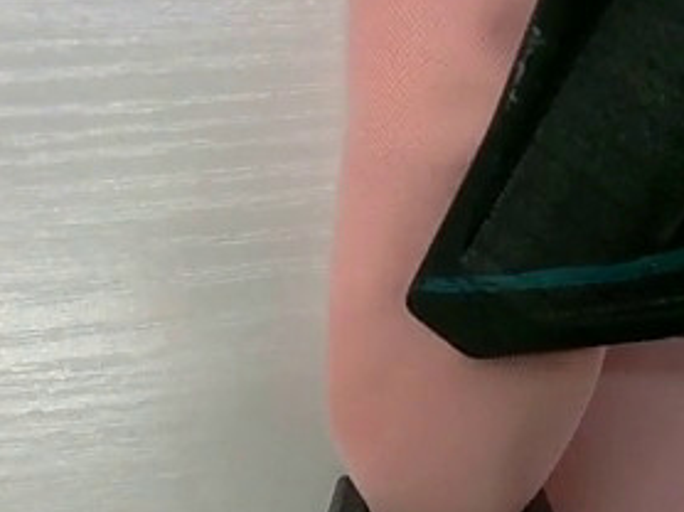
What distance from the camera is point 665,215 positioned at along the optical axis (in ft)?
0.32

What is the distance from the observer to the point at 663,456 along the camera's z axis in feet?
0.49

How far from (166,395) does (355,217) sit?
0.04m

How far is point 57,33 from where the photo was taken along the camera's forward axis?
0.459 ft

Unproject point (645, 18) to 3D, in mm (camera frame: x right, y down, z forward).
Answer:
(29, -23, 92)

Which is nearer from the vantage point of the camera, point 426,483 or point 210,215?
point 426,483

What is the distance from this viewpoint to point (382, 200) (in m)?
0.14

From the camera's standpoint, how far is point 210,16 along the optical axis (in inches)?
5.53

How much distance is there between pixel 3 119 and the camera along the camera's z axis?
5.54 inches

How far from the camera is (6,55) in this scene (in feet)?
0.46

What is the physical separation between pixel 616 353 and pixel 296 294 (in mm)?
51

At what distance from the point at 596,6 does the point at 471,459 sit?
2.22 inches

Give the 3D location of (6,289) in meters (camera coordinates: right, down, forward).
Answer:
(-0.047, 0.005, 0.143)

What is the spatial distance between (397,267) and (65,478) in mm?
60

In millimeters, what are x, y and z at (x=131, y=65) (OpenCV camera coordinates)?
(-28, -26, 141)

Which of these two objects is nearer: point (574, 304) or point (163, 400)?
point (574, 304)

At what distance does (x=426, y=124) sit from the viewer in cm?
13.5

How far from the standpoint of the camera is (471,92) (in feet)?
0.43

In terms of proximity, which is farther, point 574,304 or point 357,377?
point 357,377

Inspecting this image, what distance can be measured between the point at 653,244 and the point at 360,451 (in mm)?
49

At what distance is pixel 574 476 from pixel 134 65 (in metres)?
0.09
